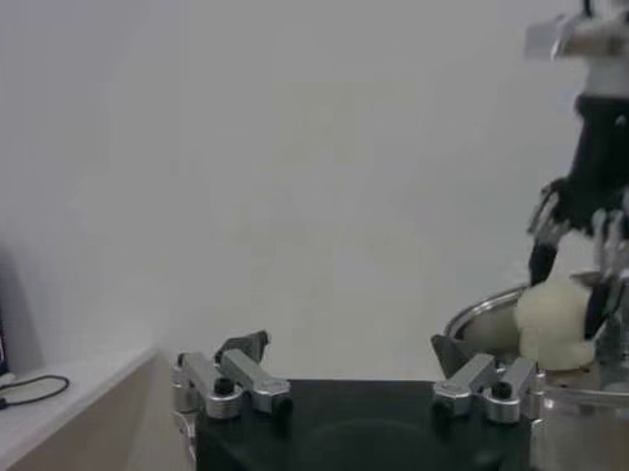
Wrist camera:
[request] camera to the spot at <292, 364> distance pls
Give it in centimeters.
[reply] Close to 72.8 cm.
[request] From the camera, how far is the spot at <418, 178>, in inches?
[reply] The camera is 25.9 in from the spot at <418, 178>.
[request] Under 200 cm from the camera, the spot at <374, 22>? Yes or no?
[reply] Yes.
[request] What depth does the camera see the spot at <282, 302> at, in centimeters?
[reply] Looks like 71.9 cm.
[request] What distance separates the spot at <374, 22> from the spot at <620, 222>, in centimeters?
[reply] Looks like 49.0 cm.
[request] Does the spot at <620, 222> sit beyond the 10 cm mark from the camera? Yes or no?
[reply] Yes.
